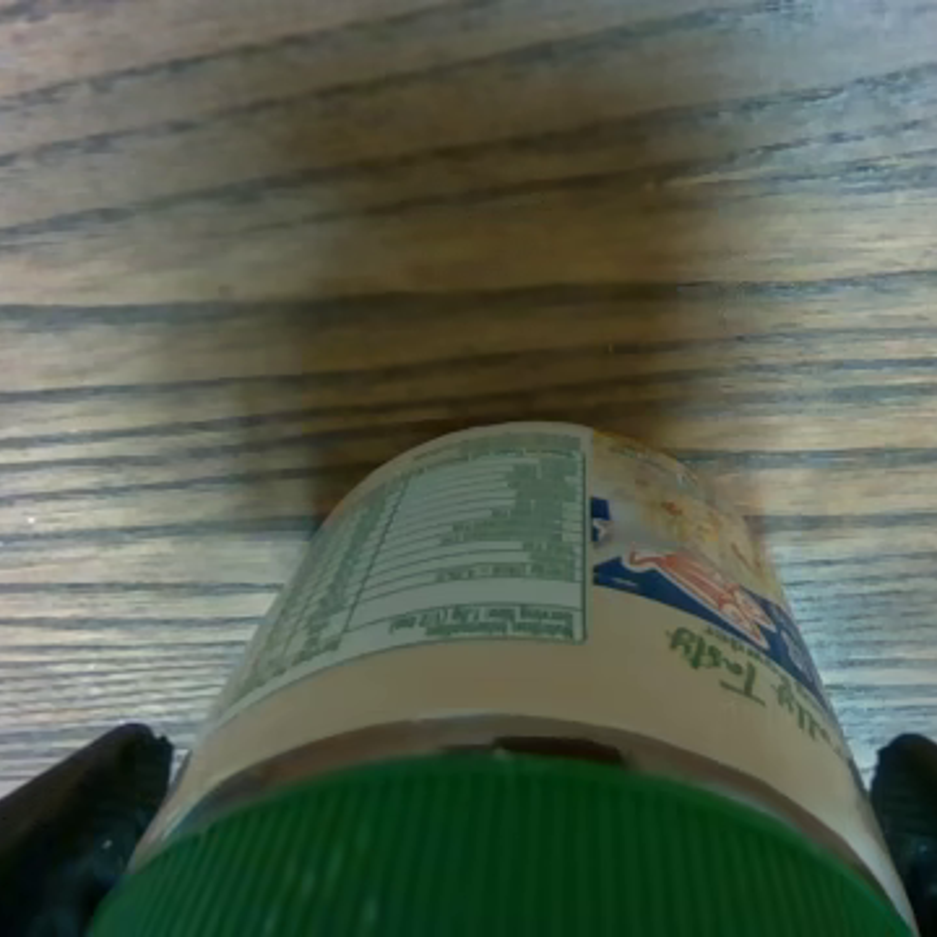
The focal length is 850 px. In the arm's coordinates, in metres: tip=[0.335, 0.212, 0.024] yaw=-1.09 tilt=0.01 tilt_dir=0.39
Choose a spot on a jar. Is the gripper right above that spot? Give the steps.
Jar: pixel (529, 612)
Going straight down, the gripper lands at: (544, 621)
Error right in the image ≈ 0.000 m
Error up in the image ≈ 0.030 m
Image right, in the arm's axes = (cos(yaw), sin(yaw)) = (cos(-1.09), sin(-1.09)) = (0.462, -0.887)
Image up, in the arm's axes = (-sin(yaw), cos(yaw)) = (0.887, 0.462)
Move = error right · image right + error up · image up = 0.000 · (0.462, -0.887) + 0.030 · (0.887, 0.462) = (0.027, 0.014) m
Goal = tip + move = (0.335, 0.212) + (0.027, 0.014) = (0.362, 0.226) m
Length of the move = √(0.027² + 0.014²) = 0.030 m
Lined up (within 0.02 m)? 0.030 ≥ 0.02, so no
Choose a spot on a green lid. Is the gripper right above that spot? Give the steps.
Green lid: pixel (498, 847)
Going straight down, the gripper lands at: (544, 621)
Error right in the image ≈ -0.002 m
Error up in the image ≈ 0.027 m (measured in the arm's xy plane; from this camera angle, the point appears below the landing spot)
Image right, in the arm's axes = (cos(yaw), sin(yaw)) = (cos(-1.09), sin(-1.09)) = (0.462, -0.887)
Image up, in the arm's axes = (-sin(yaw), cos(yaw)) = (0.887, 0.462)
Move = error right · image right + error up · image up = -0.002 · (0.462, -0.887) + 0.027 · (0.887, 0.462) = (0.023, 0.014) m
Goal = tip + move = (0.335, 0.212) + (0.023, 0.014) = (0.358, 0.226) m
Length of the move = √(0.023² + 0.014²) = 0.027 m
Lined up (within 0.02 m)? 0.027 ≥ 0.02, so no
